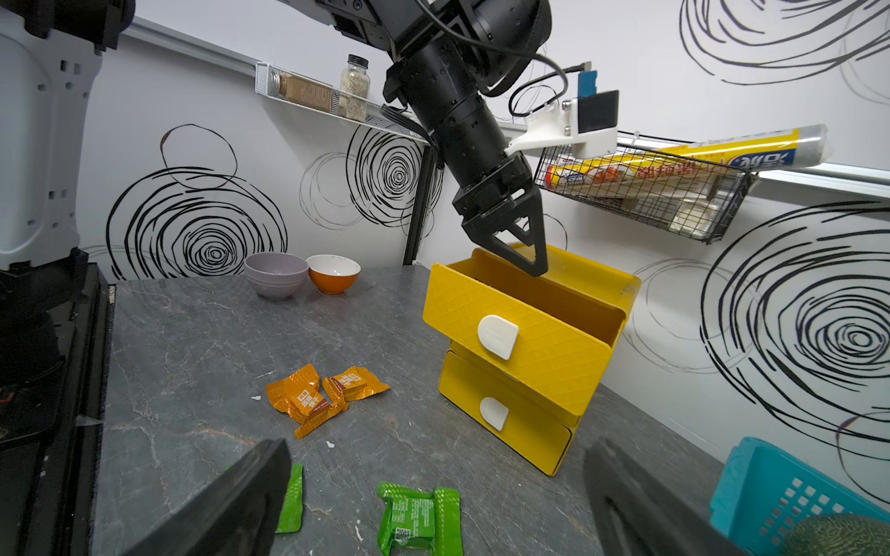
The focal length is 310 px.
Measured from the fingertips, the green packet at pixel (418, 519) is 25.8 cm away.
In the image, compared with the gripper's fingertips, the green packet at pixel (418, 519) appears lower.
